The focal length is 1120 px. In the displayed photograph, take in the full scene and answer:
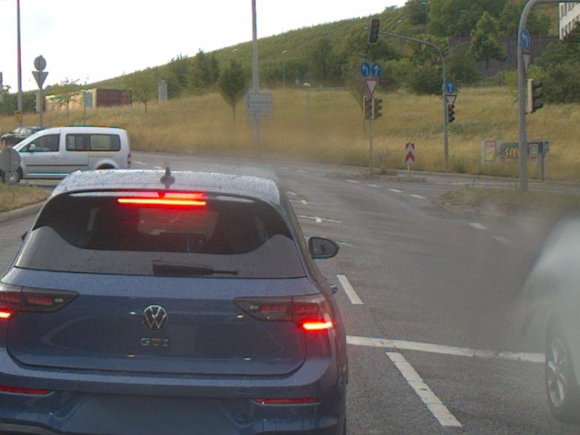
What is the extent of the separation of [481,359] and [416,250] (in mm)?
9949

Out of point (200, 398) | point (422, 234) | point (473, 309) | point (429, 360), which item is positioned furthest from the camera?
point (422, 234)

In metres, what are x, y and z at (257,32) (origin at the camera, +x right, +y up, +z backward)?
(-1.95, 10.68, -67.65)

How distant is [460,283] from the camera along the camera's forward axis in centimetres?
1502

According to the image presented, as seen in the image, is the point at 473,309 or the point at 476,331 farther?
the point at 473,309

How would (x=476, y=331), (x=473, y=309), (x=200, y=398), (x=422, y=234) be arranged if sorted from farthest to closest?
1. (x=422, y=234)
2. (x=473, y=309)
3. (x=476, y=331)
4. (x=200, y=398)

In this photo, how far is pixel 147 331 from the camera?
465cm

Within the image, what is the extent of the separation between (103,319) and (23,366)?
38cm

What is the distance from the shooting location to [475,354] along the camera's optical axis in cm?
953

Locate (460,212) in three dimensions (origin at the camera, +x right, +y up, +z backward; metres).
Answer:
(4.12, 0.13, -27.68)

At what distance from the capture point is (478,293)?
14.1 metres

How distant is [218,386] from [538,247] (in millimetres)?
16806

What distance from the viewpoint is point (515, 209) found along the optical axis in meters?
26.4

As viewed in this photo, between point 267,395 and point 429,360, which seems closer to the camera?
point 267,395

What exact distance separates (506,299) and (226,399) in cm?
934

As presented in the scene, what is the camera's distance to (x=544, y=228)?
24.2 meters

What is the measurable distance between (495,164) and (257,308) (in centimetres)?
4724

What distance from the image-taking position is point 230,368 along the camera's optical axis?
4722 mm

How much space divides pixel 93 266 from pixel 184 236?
1.38ft

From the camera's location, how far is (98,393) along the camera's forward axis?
15.1 ft

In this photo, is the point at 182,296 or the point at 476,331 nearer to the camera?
the point at 182,296

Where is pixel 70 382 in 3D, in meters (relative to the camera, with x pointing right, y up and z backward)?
(-0.92, -0.66, -4.63)

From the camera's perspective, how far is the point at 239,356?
15.5ft
